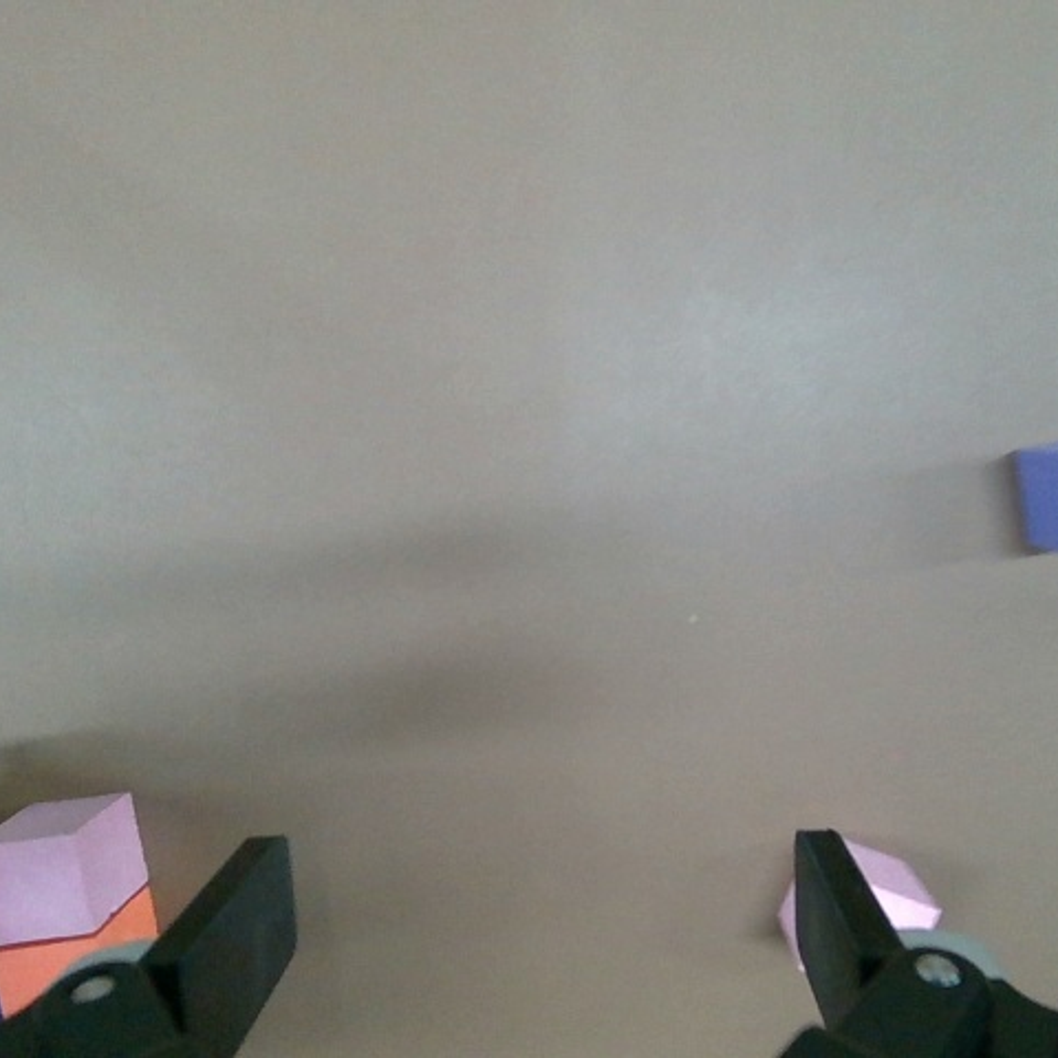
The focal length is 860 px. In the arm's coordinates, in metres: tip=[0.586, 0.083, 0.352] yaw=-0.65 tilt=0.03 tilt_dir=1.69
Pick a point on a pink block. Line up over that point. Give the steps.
Pink block: at (898, 891)
Spot straight below the gripper: (590, 575)
Error right in the image ≈ 0.175 m
Error up in the image ≈ -0.176 m
Image right, in the arm's axes = (cos(yaw), sin(yaw)) = (cos(-0.65), sin(-0.65)) = (0.796, -0.605)
Image up, in the arm's axes = (-sin(yaw), cos(yaw)) = (0.605, 0.796)
Move = error right × image right + error up × image up = 0.175 × (0.796, -0.605) + (-0.176) × (0.605, 0.796) = (0.033, -0.246) m
Goal = tip + move = (0.586, 0.083) + (0.033, -0.246) = (0.619, -0.163) m
Distance to move = √(0.033² + (-0.246)²) = 0.248 m
Lined up to begin with (within 0.02 m)? 0.248 ≥ 0.02, so no
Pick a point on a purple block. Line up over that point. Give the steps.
Purple block: at (60, 865)
Spot straight below the gripper: (590, 575)
Error right in the image ≈ -0.296 m
Error up in the image ≈ -0.154 m
Image right, in the arm's axes = (cos(yaw), sin(yaw)) = (cos(-0.65), sin(-0.65)) = (0.796, -0.605)
Image up, in the arm's axes = (-sin(yaw), cos(yaw)) = (0.605, 0.796)
Move = error right × image right + error up × image up = -0.296 × (0.796, -0.605) + (-0.154) × (0.605, 0.796) = (-0.329, 0.056) m
Goal = tip + move = (0.586, 0.083) + (-0.329, 0.056) = (0.257, 0.139) m
Distance to move = √((-0.329)² + 0.056²) = 0.334 m
Lined up to begin with (within 0.02 m)? 0.334 ≥ 0.02, so no
